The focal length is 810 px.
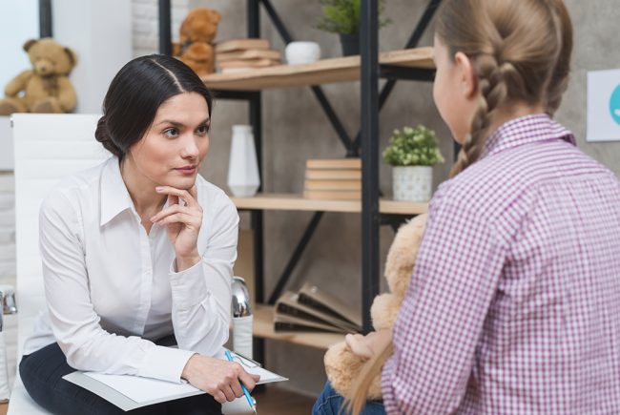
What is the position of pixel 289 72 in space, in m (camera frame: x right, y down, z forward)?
(-0.06, -0.42, 2.47)

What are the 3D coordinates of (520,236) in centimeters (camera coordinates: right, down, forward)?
(22, 3, 83)

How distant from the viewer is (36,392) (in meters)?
1.57

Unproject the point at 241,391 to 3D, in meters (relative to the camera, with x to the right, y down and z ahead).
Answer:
(-0.12, 0.32, 1.41)

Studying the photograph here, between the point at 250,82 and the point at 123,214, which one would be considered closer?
the point at 123,214

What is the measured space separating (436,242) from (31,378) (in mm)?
1052

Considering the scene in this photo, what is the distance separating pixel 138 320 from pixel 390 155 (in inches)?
37.6

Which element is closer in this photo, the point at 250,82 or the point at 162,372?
the point at 162,372

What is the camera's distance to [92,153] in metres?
2.08

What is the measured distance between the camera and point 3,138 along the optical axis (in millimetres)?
2922

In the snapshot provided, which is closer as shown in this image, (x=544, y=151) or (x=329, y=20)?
(x=544, y=151)

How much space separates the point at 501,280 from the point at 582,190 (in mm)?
141

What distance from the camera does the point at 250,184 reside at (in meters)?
2.78

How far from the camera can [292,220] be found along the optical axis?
3.06 metres

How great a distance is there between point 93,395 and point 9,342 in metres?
1.66

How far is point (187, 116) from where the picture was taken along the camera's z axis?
59.0 inches

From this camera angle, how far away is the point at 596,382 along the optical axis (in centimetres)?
89

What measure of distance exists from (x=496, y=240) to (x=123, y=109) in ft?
2.96

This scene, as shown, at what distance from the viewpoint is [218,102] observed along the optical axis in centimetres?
336

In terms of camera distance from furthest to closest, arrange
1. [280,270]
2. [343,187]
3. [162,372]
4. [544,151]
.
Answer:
[280,270]
[343,187]
[162,372]
[544,151]

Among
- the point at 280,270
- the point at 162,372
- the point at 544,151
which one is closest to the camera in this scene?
the point at 544,151

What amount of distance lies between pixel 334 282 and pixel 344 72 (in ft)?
2.72

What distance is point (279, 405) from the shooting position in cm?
292
